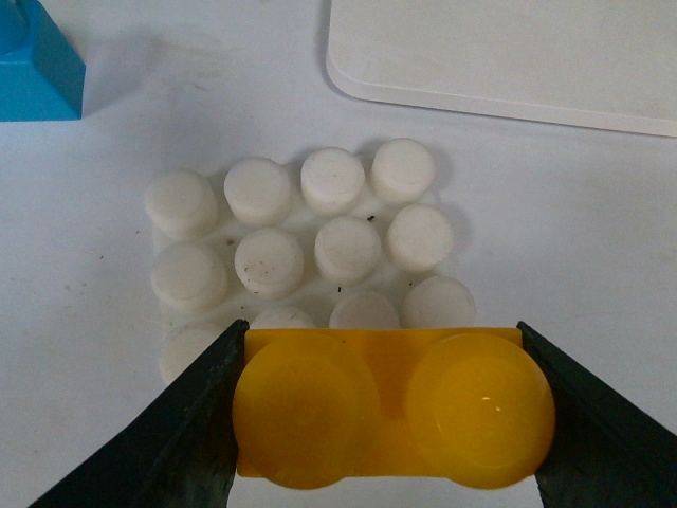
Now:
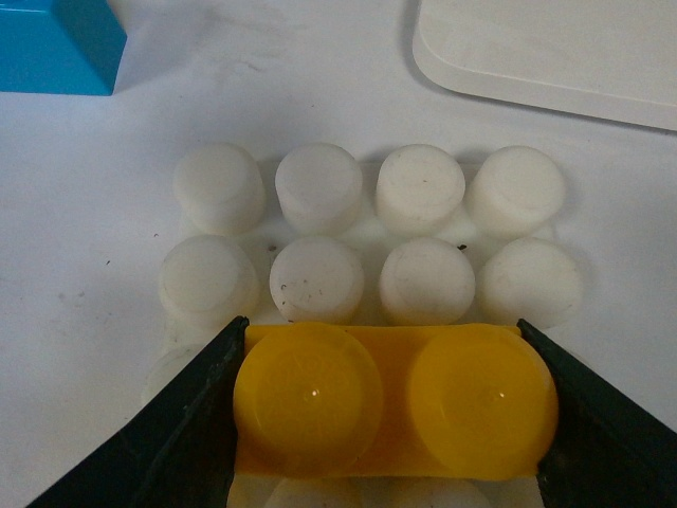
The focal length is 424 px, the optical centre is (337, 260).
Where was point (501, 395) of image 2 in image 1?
moved
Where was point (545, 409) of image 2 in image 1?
on the gripper
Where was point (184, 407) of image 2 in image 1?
on the gripper
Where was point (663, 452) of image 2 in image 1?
on the gripper
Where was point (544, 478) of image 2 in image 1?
on the gripper
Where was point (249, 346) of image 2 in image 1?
on the gripper
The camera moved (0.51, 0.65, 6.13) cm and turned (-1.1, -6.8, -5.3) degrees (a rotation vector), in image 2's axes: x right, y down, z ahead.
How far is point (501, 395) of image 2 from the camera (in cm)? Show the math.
In image 1: it moved, so can't triangulate
Depth by eye ≈ 6.9 cm
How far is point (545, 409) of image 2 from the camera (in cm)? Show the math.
In image 1: it moves with the camera, so can't triangulate
Depth by eye ≈ 6.9 cm
